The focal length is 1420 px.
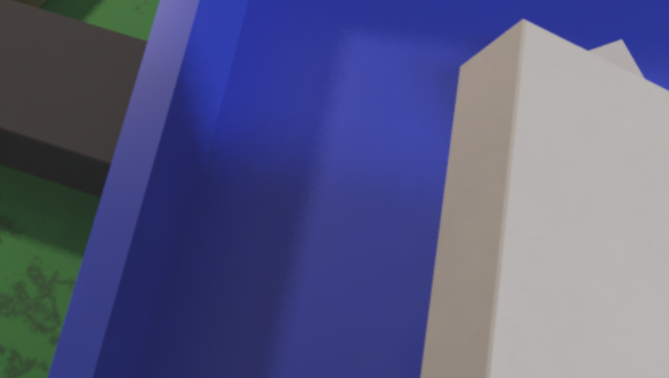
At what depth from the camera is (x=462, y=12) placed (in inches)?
22.88

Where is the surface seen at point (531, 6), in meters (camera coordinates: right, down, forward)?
(0.081, -0.075, 0.581)

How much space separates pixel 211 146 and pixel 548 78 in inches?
7.22

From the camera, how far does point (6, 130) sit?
527 mm

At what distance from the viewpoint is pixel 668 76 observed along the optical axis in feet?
1.848

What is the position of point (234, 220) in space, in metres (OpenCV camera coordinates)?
(-0.038, 0.012, 0.539)

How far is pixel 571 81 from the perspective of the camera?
0.412m

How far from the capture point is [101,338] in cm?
44.0

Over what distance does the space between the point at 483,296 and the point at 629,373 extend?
0.151ft

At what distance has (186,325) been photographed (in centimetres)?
51.9

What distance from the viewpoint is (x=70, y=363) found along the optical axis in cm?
43.6

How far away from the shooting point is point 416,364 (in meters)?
0.509

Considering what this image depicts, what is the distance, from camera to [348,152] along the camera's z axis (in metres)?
0.552

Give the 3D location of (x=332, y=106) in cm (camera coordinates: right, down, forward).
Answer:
(-0.1, -3.2, 56.1)
